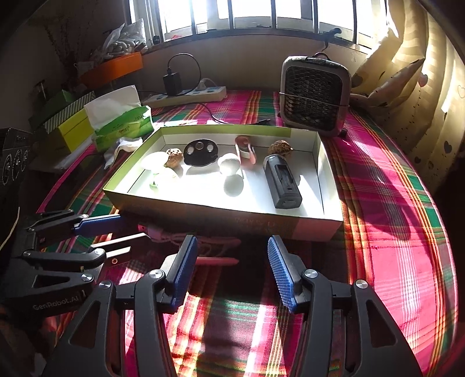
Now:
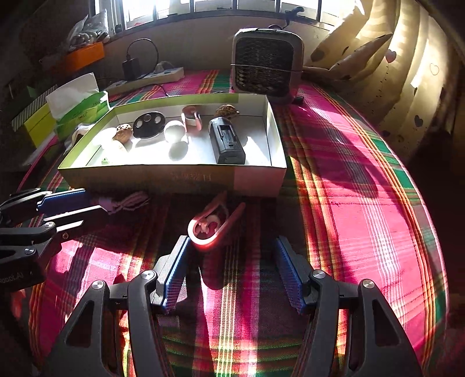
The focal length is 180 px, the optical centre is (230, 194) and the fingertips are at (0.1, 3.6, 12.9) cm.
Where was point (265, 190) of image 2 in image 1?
[319, 237]
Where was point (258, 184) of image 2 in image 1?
[313, 232]
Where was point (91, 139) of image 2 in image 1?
[137, 160]
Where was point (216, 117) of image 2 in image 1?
[271, 153]
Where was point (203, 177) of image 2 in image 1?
[267, 224]
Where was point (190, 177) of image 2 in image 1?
[254, 222]
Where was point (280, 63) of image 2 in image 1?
[329, 96]
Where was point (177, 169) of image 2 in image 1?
[241, 214]
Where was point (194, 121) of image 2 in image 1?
[248, 154]
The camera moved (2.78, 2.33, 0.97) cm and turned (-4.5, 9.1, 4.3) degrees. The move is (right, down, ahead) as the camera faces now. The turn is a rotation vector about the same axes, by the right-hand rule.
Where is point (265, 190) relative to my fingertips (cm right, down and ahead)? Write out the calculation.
Same point in image 1: (319, 237)
Lens distortion: too large to triangulate
Depth by eye ≈ 14.2 cm
Right of the camera = (x - centre x) · depth / focal length = (265 - 230) · 14.2 / 180 = 2.8 cm
Down from the camera = (y - centre y) · depth / focal length = (190 - 194) · 14.2 / 180 = -0.3 cm
From the fingertips = (right, down, depth) - fingertips = (2.8, -0.3, 14.2) - (0.1, 3.6, 12.9) = (2.7, -3.9, 1.3) cm
If I closed now, would that point be between the fingertips? no
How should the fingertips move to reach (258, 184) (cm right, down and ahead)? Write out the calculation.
Same point in image 1: (313, 232)
Lens distortion: too large to triangulate
Depth by eye ≈ 13.7 cm
Right of the camera = (x - centre x) · depth / focal length = (258 - 230) · 13.7 / 180 = 2.1 cm
Down from the camera = (y - centre y) · depth / focal length = (184 - 194) · 13.7 / 180 = -0.8 cm
From the fingertips = (right, down, depth) - fingertips = (2.1, -0.8, 13.7) - (0.1, 3.6, 12.9) = (2.0, -4.4, 0.8) cm
If I closed now, would that point be between the fingertips? no
